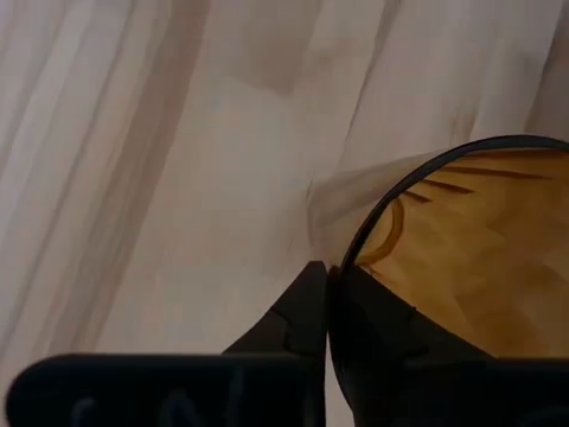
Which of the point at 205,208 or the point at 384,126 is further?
the point at 384,126

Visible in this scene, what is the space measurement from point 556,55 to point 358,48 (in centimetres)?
17.4

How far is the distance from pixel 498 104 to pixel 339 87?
5.22 inches

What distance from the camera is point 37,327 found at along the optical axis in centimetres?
24.4

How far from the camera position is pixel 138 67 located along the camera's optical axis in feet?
0.85

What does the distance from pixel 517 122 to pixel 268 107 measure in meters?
0.20

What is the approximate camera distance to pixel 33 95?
249 millimetres

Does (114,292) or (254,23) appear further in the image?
(254,23)

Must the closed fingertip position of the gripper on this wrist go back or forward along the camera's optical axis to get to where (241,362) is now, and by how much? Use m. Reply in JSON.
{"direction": "back", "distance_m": 0.073}

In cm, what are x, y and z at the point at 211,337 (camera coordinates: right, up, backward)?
(-4.9, -8.4, -26.0)

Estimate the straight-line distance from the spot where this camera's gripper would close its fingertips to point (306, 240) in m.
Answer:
0.16

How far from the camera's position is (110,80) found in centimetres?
25.6

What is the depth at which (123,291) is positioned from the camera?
0.25 metres

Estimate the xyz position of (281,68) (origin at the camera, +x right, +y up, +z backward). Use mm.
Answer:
(-2, 103, -274)

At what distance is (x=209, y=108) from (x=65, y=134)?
0.09 metres

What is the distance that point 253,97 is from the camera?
27.0 cm

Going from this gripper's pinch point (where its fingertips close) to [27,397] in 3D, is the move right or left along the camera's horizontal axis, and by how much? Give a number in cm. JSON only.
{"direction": "left", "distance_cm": 3.9}

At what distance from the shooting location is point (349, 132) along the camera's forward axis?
0.28 m

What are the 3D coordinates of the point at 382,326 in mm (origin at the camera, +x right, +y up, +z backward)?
(18, -21, -69)

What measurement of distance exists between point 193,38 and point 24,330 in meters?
0.22

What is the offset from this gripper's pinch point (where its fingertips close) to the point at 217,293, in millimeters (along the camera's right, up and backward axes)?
(-60, -34, -153)

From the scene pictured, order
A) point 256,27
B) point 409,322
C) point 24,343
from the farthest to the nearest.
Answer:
point 256,27
point 24,343
point 409,322

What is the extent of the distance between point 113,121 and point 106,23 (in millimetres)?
66

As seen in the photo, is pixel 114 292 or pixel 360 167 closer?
pixel 114 292

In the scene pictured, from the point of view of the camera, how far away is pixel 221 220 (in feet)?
0.87

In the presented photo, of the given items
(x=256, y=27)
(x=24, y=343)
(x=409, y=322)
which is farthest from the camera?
(x=256, y=27)

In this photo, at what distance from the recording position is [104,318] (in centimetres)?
25.0
